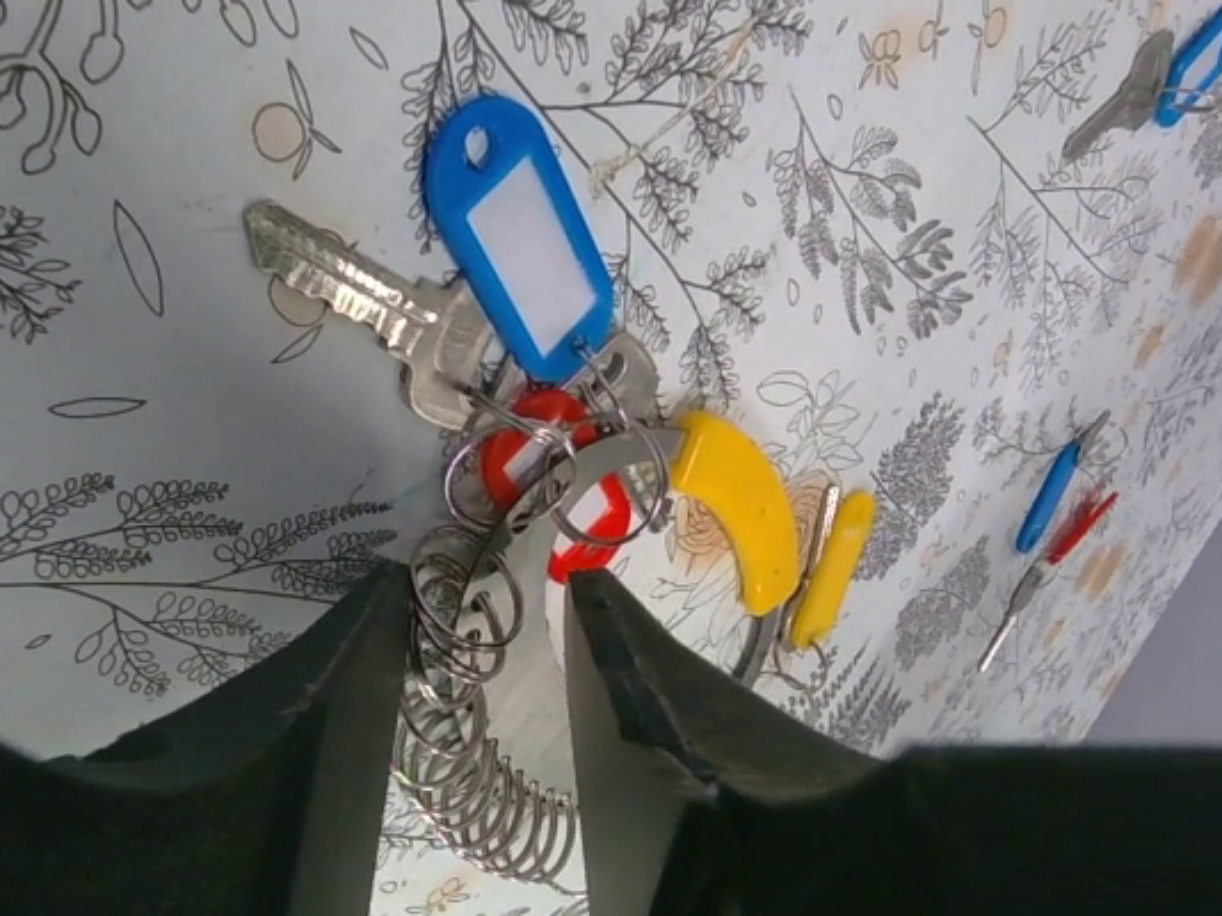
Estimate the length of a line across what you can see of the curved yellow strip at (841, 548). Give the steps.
True size ≈ 4.8 cm
Edge pixels: (804, 648), (863, 492)
Size in pixels = sqrt((863 - 804)^2 + (648 - 492)^2) = 167 px
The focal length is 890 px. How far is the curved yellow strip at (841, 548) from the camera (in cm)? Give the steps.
Distance from the camera = focal length * true size / size in pixels = 890 * 4.8 / 167 = 25.6 cm
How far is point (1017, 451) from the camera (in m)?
0.315
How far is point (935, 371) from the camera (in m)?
0.247
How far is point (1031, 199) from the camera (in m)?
0.241
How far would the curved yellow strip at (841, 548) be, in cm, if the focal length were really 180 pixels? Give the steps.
Distance from the camera = focal length * true size / size in pixels = 180 * 4.8 / 167 = 5.2 cm
